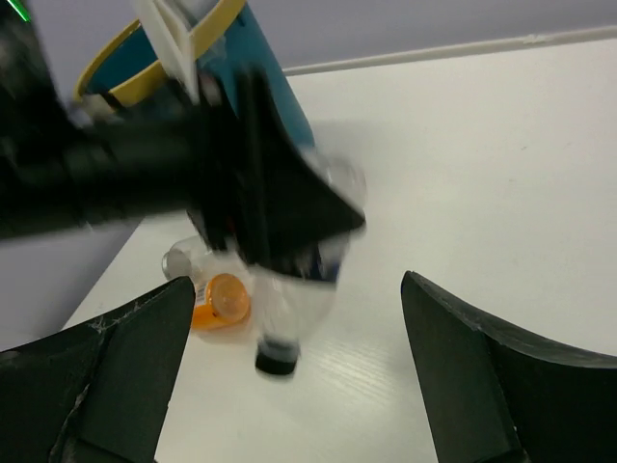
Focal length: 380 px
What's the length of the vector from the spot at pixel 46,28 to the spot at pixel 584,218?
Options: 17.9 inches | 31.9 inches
31.9 inches
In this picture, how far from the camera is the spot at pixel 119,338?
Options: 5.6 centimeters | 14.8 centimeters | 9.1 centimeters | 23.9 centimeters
9.1 centimeters
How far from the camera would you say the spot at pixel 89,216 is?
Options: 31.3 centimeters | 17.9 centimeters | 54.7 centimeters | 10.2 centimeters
17.9 centimeters
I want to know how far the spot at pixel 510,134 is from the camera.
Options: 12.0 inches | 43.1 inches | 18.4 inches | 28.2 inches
18.4 inches
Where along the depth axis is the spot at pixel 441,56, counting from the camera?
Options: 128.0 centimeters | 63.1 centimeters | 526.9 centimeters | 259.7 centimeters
63.1 centimeters
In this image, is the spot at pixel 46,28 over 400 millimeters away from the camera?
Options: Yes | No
Yes
